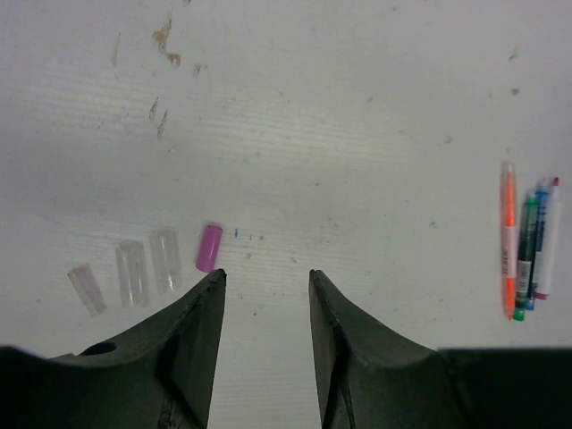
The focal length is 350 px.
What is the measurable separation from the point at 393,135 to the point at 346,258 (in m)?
0.099

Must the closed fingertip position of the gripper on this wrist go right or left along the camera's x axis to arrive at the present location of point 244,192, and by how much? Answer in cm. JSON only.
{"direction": "left", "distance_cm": 2.4}

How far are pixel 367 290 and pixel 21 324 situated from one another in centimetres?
24.1

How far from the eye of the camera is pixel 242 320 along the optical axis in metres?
0.257

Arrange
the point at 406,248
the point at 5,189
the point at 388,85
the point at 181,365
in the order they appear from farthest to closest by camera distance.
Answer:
the point at 406,248, the point at 388,85, the point at 5,189, the point at 181,365

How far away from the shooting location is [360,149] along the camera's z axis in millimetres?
253

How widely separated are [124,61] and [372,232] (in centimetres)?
20.3

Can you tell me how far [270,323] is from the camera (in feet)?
0.863

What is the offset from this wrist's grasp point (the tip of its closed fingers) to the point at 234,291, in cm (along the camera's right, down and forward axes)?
(-3.3, 2.9, 10.3)

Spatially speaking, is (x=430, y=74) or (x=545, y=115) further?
(x=545, y=115)

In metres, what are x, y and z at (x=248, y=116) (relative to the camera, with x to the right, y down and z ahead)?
(-0.028, -0.066, 0.229)

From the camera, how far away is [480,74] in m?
0.265

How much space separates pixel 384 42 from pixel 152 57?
155mm

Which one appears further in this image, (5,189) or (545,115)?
(545,115)

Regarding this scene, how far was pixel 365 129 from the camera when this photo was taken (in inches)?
9.87

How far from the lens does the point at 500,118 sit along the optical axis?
0.908 feet

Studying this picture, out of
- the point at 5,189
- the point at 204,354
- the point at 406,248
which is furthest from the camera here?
the point at 406,248

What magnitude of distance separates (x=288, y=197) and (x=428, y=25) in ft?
0.522

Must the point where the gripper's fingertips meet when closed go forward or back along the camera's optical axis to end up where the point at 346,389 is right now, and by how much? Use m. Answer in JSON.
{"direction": "back", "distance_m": 0.085}

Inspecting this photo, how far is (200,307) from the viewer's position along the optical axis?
9.7 centimetres

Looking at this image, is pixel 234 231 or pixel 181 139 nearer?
pixel 181 139

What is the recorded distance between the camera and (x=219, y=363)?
0.852 ft

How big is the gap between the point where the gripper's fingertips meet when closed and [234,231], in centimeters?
10.0

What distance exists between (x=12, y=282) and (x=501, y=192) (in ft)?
1.195

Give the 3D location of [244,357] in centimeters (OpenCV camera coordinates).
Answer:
(-3.6, 10.7, 26.4)

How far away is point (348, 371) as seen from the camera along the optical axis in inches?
2.47

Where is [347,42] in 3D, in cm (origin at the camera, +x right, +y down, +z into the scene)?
(3.8, -11.9, 23.5)
